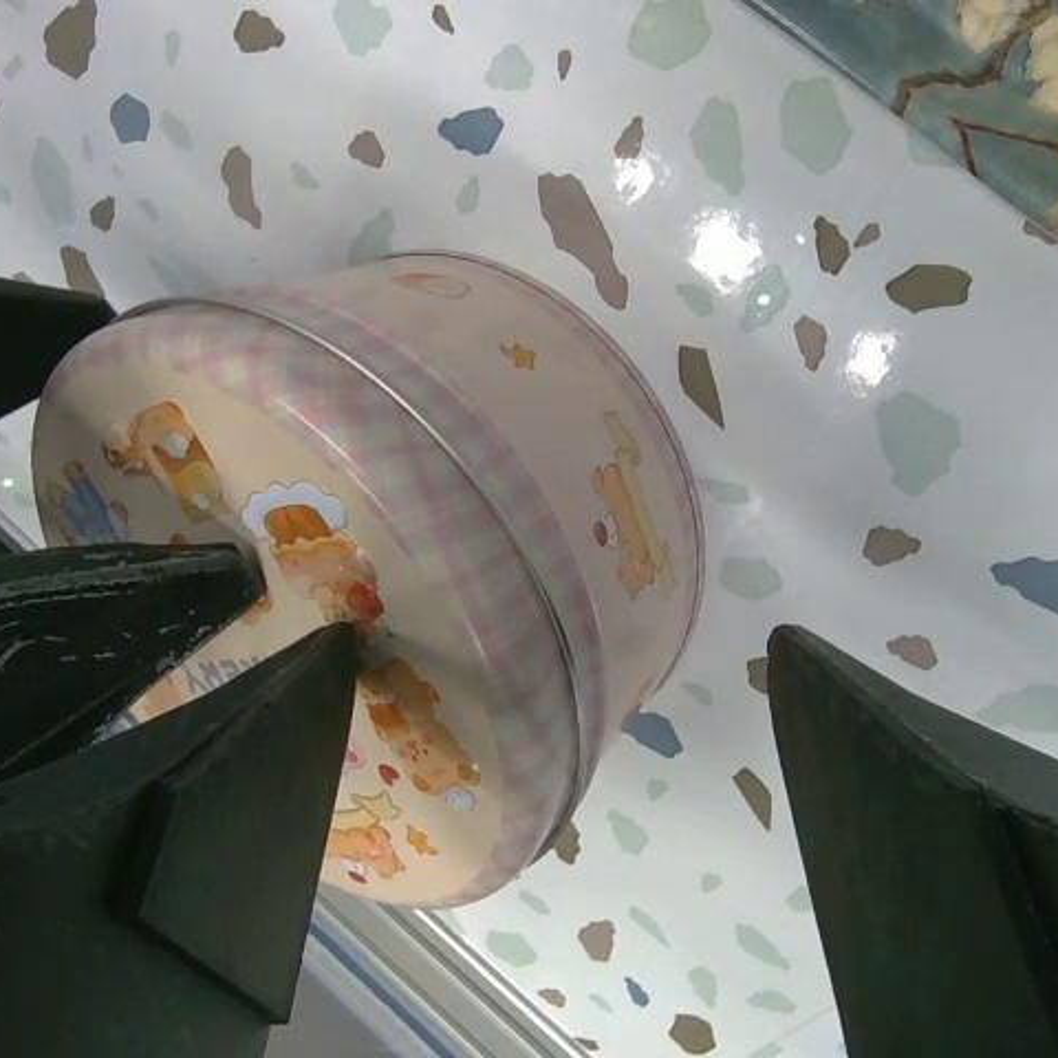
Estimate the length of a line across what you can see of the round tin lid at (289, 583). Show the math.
True size: about 12.4 cm
Edge pixels: (67, 361), (545, 839)
Size in the image = sqrt((545 - 67)^2 + (839 - 361)^2) = 676 px
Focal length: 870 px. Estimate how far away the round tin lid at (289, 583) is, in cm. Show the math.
Distance from the camera = focal length * true size / size in the image = 870 * 12.4 / 676 = 16.0 cm
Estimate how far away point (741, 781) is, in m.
0.218
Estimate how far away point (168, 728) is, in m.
0.096
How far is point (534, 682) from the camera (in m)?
0.143
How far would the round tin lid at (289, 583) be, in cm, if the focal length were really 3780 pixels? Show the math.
Distance from the camera = focal length * true size / size in the image = 3780 * 12.4 / 676 = 69.3 cm
